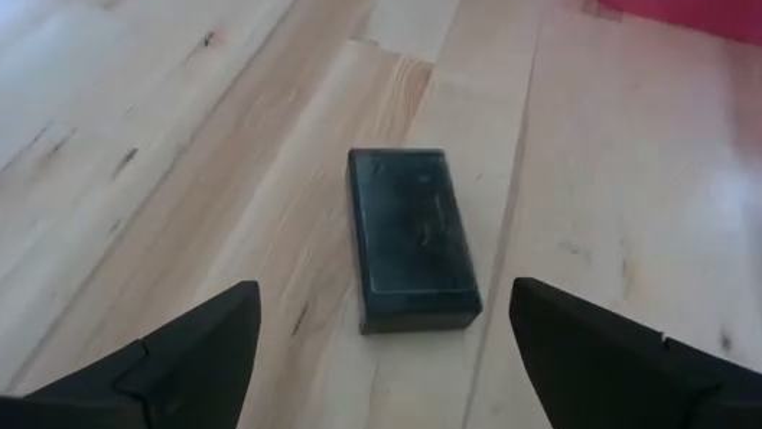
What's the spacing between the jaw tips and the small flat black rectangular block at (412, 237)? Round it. 4cm
